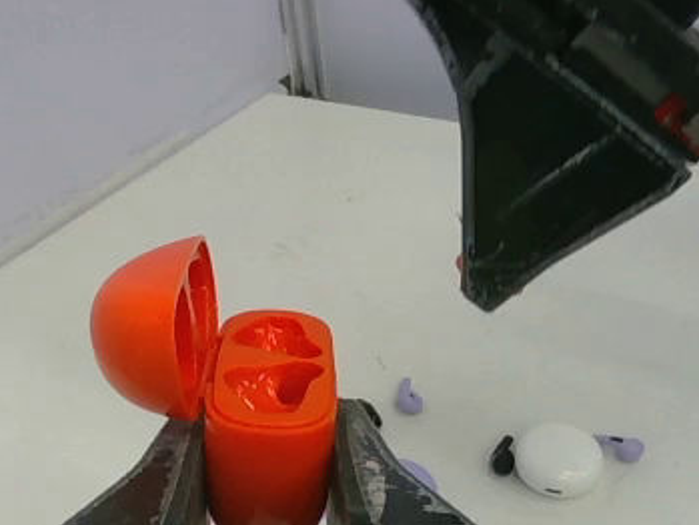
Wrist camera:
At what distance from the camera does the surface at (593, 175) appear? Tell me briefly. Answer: I'd say 234 mm.
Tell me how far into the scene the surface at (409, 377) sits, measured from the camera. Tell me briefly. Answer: Roughly 541 mm.
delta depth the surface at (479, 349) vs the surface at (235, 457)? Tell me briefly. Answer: My estimate is 450 mm.
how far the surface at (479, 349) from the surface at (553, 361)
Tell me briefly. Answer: It comes to 51 mm.
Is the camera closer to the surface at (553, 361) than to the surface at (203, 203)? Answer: yes
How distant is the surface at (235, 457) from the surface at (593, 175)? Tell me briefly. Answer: Roughly 160 mm in a straight line.
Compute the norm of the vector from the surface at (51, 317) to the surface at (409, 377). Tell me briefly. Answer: Roughly 312 mm in a straight line.
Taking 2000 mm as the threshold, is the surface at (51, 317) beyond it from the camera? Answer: no
